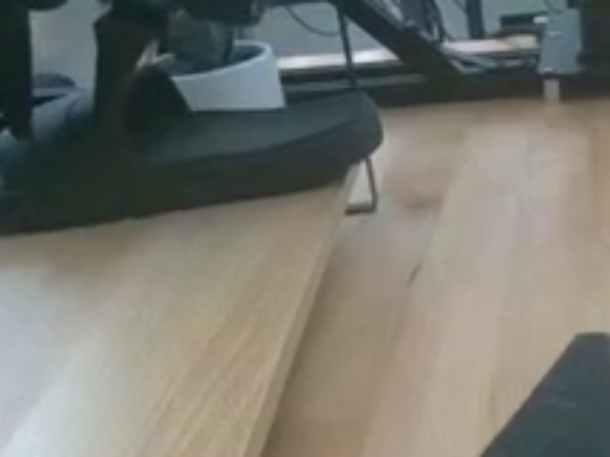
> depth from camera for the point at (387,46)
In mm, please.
I'd say 759 millimetres.
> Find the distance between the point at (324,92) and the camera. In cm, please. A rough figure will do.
The depth is 80 centimetres.
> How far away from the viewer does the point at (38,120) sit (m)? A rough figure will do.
Maybe 0.53 metres.
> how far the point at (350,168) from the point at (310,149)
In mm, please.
They're about 24 millimetres apart.
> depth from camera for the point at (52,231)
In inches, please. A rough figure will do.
Approximately 21 inches.
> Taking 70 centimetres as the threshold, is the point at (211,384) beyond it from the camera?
no
